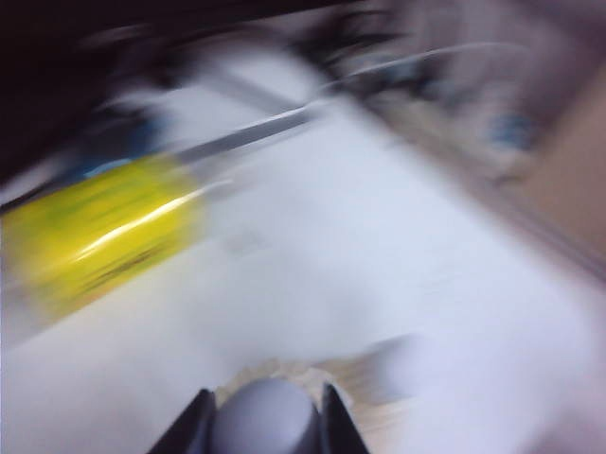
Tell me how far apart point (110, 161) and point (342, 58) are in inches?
13.35

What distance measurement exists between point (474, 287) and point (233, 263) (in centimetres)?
19.1

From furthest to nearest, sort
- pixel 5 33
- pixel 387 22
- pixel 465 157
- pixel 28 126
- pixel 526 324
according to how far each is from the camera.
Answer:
1. pixel 387 22
2. pixel 465 157
3. pixel 526 324
4. pixel 28 126
5. pixel 5 33

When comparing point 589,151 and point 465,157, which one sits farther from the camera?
point 465,157

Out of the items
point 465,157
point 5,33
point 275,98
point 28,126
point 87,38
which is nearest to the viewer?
point 5,33

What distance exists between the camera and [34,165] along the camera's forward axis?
31.2 cm

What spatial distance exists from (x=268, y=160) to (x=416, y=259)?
152mm

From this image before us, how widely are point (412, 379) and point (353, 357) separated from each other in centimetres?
4.1

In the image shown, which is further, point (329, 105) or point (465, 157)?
point (465, 157)

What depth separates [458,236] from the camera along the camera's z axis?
37.4 centimetres

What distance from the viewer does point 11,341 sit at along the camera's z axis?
0.784 ft

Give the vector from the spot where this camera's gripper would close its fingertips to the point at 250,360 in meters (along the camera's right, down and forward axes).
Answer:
(-0.028, 0.044, 0.169)

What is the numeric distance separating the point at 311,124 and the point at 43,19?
23.5cm

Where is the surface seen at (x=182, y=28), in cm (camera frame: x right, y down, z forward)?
(-9.1, -14.1, 30.6)

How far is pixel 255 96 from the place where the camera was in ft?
1.396

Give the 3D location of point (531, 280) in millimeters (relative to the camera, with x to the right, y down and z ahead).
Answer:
(185, 44, 363)

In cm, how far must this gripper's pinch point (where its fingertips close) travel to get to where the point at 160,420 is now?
16.9

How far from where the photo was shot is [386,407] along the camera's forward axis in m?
0.266

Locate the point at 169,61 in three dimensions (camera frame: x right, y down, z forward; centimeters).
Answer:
(-13.5, -16.0, 41.3)

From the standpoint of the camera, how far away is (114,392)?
23.6cm

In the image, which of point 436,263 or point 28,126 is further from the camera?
point 436,263

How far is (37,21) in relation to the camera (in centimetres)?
24.0

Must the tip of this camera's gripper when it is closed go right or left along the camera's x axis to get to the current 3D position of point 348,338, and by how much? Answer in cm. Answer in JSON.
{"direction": "right", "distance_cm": 3.5}

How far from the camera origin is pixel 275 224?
0.334 m

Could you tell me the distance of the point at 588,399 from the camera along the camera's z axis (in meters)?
0.308

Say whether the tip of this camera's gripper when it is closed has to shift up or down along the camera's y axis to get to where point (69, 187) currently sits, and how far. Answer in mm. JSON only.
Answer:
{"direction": "up", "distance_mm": 61}

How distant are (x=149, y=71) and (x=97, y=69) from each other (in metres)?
0.052
